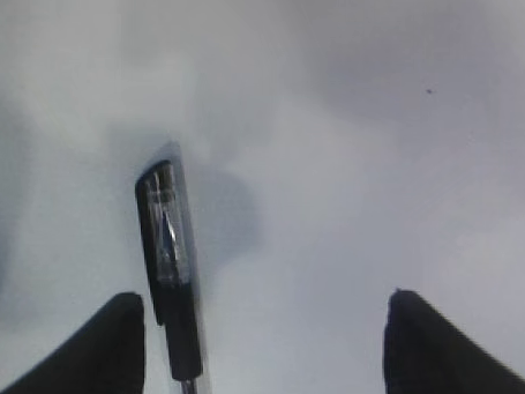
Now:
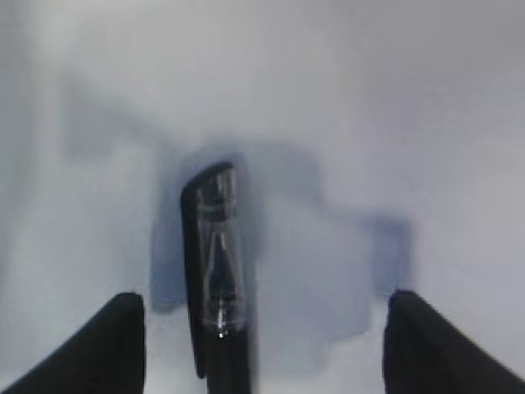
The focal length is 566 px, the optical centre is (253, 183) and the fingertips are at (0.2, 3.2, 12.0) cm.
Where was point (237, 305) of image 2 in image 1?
[182, 265]
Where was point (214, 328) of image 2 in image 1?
[166, 281]
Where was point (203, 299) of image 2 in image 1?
[157, 261]
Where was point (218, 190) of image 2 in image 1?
[161, 179]
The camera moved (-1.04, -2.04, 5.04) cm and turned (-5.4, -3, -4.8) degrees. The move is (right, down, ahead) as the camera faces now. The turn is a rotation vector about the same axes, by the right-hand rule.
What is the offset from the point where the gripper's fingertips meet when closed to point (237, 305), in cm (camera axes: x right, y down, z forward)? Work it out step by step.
Match in image 1: (182, 265)
Lens distortion: small
Without the rotation = (182, 265) rotated by (5.4, 3, 4.8) degrees = (208, 206)
Parallax in y = 206 − 305 = -99 px
Pixels from centre = 206 − 183 = 23 px
Depth = (focal length × move down − pixels from centre × move ahead) ÷ parallax = (566 × (-2.04) − 23 × 5.04) ÷ (-99) = (-1154.64 − 115.92) ÷ (-99) = -1270.56 ÷ (-99) = 12.8 cm
Right of the camera = (x − centre x) × depth ÷ focal length = (237 − 253) × 12.8 ÷ 566 = -0.4 cm
Down from the camera = (y − centre y) × depth ÷ focal length = (305 − 183) × 12.8 ÷ 566 = 2.8 cm
Offset = (right, down, depth) − fingertips = (-0.4, 2.8, 12.8) − (0.2, 3.2, 12.0) = (-0.6, -0.4, 0.8) cm
Between the fingers? maybe
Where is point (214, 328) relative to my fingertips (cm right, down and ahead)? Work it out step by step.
Match in image 1: (166, 281)
Lens distortion: small
Without the rotation = (166, 281) rotated by (5.4, 3, 4.8) degrees = (191, 220)
Parallax in y = 220 − 328 = -108 px
Pixels from centre = 220 − 183 = 37 px
Depth = (focal length × move down − pixels from centre × move ahead) ÷ parallax = (566 × (-2.04) − 37 × 5.04) ÷ (-108) = (-1154.64 − 186.48) ÷ (-108) = -1341.12 ÷ (-108) = 12.4 cm
Right of the camera = (x − centre x) × depth ÷ focal length = (214 − 253) × 12.4 ÷ 566 = -0.9 cm
Down from the camera = (y − centre y) × depth ÷ focal length = (328 − 183) × 12.4 ÷ 566 = 3.2 cm
Offset = (right, down, depth) − fingertips = (-0.9, 3.2, 12.4) − (0.2, 3.2, 12.0) = (-1.1, 0.0, 0.4) cm
Between the fingers? yes
